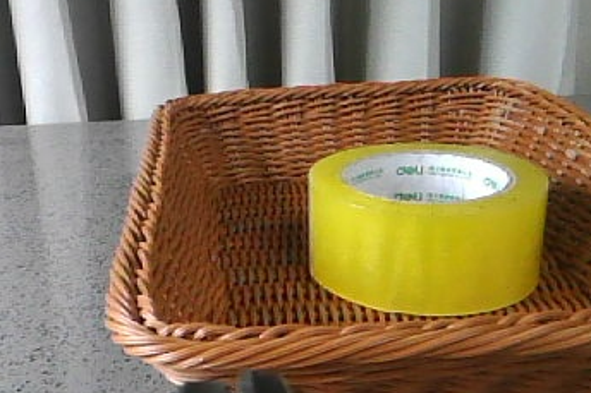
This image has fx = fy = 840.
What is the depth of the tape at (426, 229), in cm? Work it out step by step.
True span ~ 10.4 cm
Edge pixels: (310, 229), (542, 229)
Span in the image = 542 - 310 = 232 px
Distance from the camera = focal length * true span / span in the image = 840 * 10.4 / 232 = 37.7 cm
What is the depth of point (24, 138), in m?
0.719
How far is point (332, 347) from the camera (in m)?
0.251
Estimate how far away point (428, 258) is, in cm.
36.1
